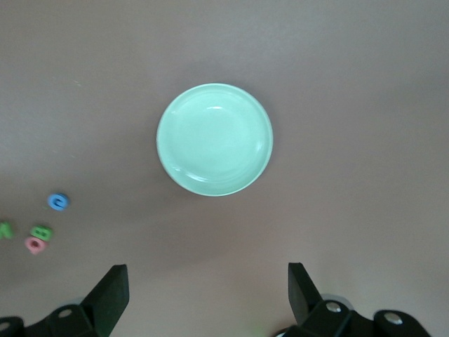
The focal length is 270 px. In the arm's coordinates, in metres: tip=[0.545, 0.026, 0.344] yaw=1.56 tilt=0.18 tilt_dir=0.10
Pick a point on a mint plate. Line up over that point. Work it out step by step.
Mint plate: at (215, 139)
Where the gripper would land: (213, 146)
Error right in the image ≈ 0.003 m
Error up in the image ≈ 0.013 m
Image right, in the arm's axes = (cos(yaw), sin(yaw)) = (cos(1.56), sin(1.56)) = (0.011, 1.000)
Image up, in the arm's axes = (-sin(yaw), cos(yaw)) = (-1.000, 0.011)
Move = error right × image right + error up × image up = 0.003 × (0.011, 1.000) + 0.013 × (-1.000, 0.011) = (-0.013, 0.003) m
Goal = tip + move = (0.545, 0.026) + (-0.013, 0.003) = (0.532, 0.029) m
Length of the move = √((-0.013)² + 0.003²) = 0.013 m
Already lined up (within 0.02 m)? 0.013 < 0.02, so yes
